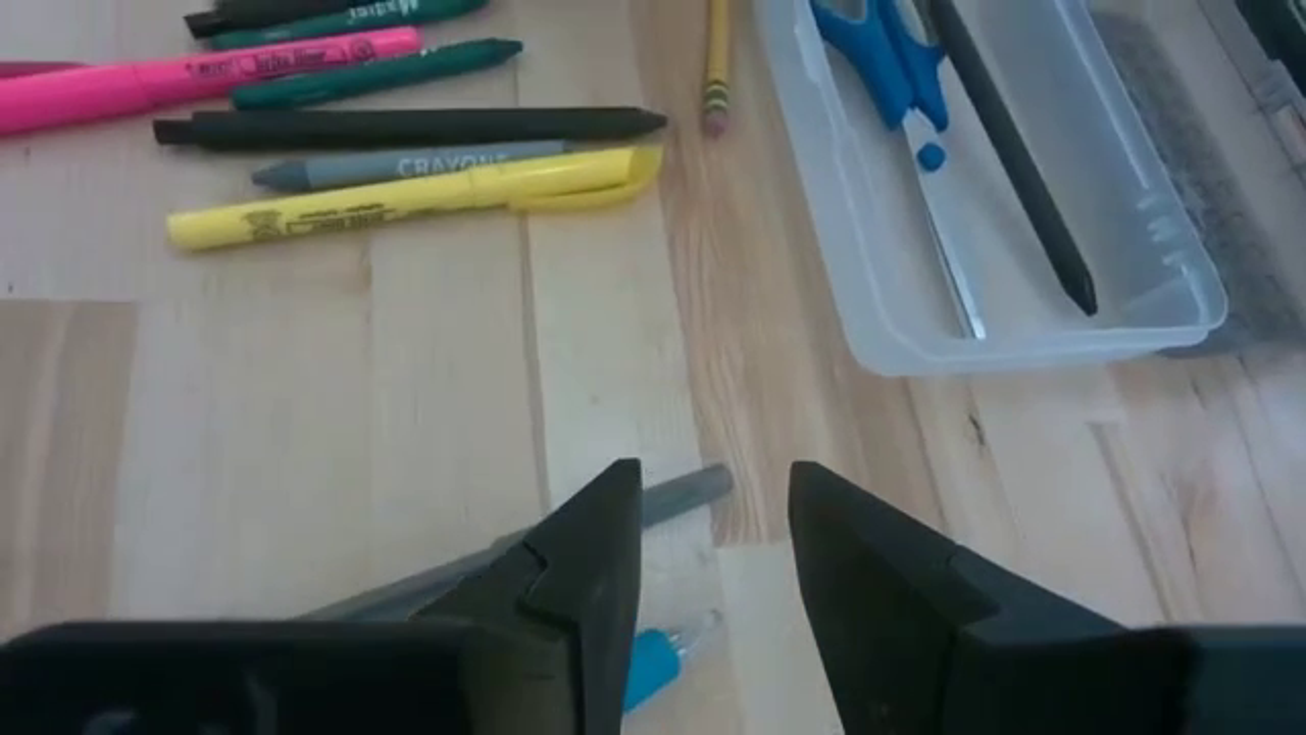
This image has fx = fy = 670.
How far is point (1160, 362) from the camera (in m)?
0.265
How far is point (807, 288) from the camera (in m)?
0.223
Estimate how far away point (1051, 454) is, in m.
0.230
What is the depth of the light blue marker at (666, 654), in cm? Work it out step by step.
True size ≈ 1.2 cm
Edge pixels: (649, 632), (680, 672)
Size in the image = sqrt((680 - 649)^2 + (672 - 632)^2) = 51 px
Depth = focal length * true size / size in the image = 670 * 1.2 / 51 = 15.8 cm
